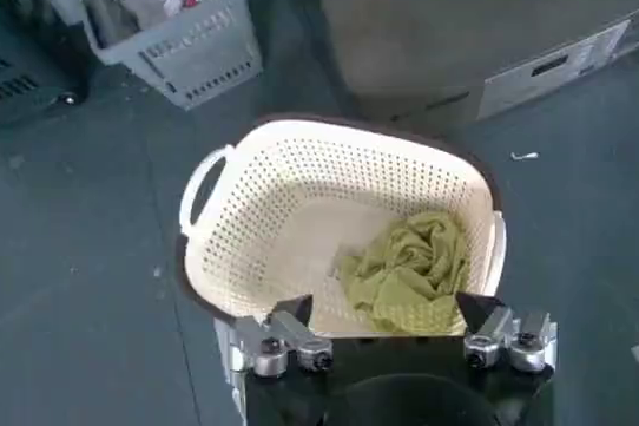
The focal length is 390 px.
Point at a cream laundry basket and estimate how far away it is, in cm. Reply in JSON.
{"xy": [320, 179], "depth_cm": 67.1}
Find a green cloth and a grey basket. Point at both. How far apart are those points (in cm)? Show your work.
Green cloth: at (403, 280), depth ~ 55.1 cm
Grey basket: at (195, 56), depth ~ 70.9 cm
Gap in the image plane ~ 53.2 cm
Depth gap = 70.9 - 55.1 = 15.8 cm
Straight-line distance = sqrt(gap in the image plane**2 + depth gap**2) = sqrt(53.2**2 + 15.8**2) = 55.5 cm
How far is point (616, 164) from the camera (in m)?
0.716
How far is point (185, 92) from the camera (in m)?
0.772
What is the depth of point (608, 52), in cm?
74.3
